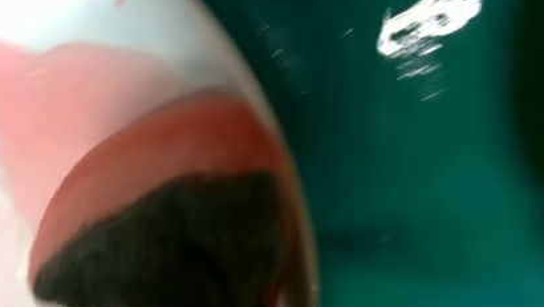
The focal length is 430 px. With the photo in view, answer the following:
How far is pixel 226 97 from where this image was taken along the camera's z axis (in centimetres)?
9.7

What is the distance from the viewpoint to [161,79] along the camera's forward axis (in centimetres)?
9.6

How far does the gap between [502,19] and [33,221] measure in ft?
0.39

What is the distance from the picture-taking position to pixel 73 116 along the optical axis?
100 millimetres

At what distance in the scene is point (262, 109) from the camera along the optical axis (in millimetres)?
100

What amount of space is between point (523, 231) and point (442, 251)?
18mm

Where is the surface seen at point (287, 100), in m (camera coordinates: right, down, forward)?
(0.003, -0.012, 0.101)

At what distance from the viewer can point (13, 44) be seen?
9.6 centimetres

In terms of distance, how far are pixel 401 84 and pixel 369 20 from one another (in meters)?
0.01

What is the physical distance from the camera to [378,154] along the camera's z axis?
10.3cm

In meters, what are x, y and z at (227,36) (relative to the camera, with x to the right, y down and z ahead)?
(-0.010, -0.026, 0.096)

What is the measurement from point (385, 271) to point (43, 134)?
9.2cm

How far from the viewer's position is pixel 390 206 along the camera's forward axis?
0.347 ft

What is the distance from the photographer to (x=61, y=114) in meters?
0.10
